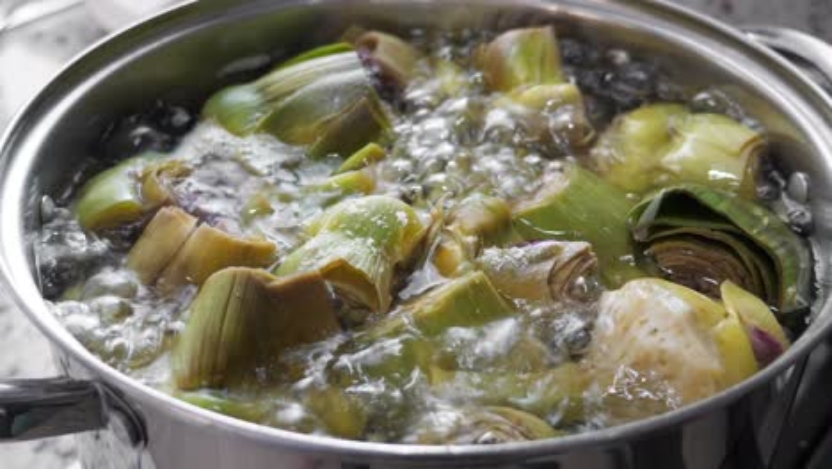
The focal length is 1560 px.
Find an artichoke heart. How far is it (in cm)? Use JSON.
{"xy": [724, 246], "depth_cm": 48.5}
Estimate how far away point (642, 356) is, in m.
0.436
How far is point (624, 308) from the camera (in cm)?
45.0
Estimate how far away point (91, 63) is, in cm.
53.2
